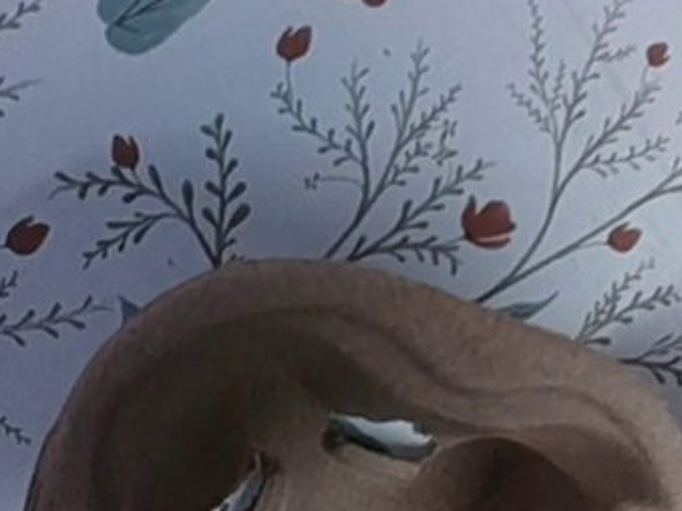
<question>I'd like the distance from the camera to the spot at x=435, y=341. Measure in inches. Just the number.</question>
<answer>4</answer>
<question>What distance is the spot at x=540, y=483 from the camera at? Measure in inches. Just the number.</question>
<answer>5</answer>
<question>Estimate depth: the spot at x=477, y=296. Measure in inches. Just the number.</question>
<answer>5</answer>
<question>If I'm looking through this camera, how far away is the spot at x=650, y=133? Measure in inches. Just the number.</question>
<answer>6</answer>
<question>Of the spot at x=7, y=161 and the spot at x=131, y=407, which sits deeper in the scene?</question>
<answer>spot at x=7, y=161</answer>
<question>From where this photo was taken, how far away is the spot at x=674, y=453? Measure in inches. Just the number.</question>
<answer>4</answer>
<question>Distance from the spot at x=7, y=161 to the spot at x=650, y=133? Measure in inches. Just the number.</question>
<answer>6</answer>
